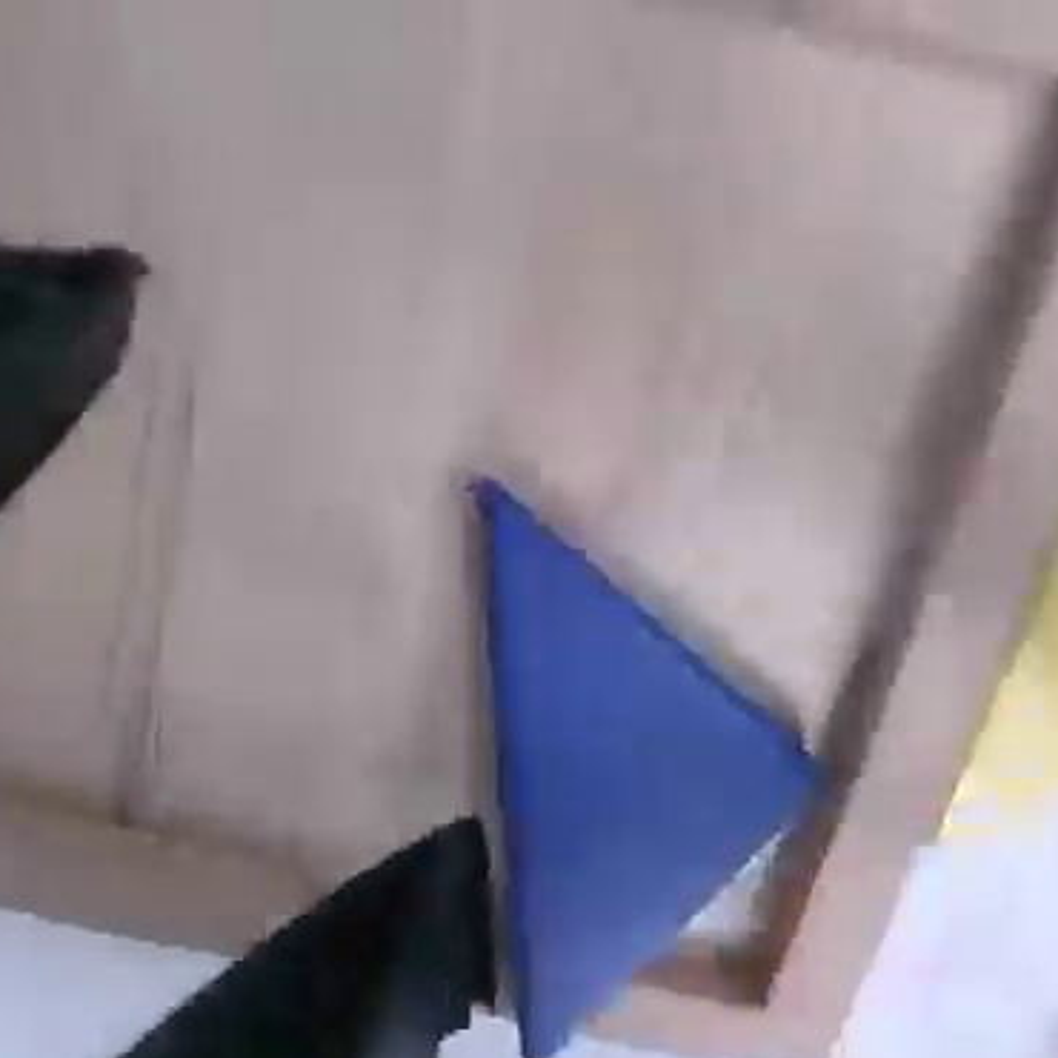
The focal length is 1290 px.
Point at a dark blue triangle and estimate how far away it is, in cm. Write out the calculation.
Pixel: (613, 759)
Endpoints: (499, 776), (810, 760)
Size in pixels = √((810 - 499)² + (776 - 760)²) = 311 px
Physical size ≈ 3.4 cm
Distance from the camera = focal length · physical size / size in pixels = 1290 · 3.4 / 311 = 14.1 cm
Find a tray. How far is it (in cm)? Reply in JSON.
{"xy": [341, 373], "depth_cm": 12.8}
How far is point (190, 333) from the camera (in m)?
0.13
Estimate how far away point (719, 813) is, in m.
0.14
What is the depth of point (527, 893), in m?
0.14
